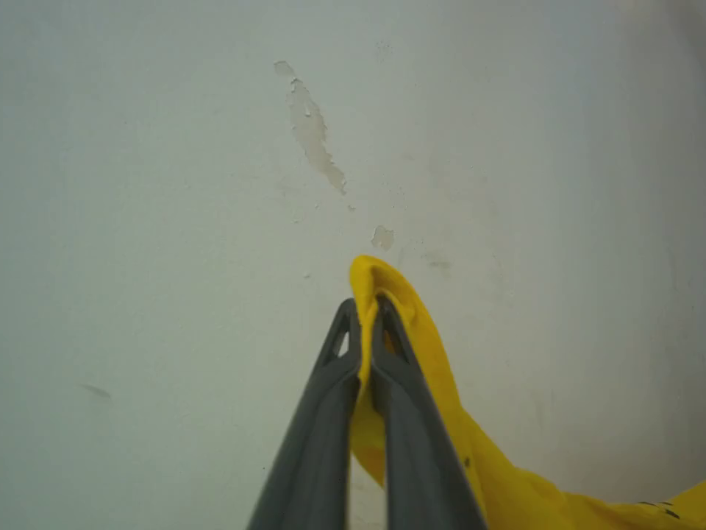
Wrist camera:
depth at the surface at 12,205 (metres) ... 0.250
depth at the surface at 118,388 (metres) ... 0.257
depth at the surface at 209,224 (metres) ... 0.286
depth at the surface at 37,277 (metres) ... 0.251
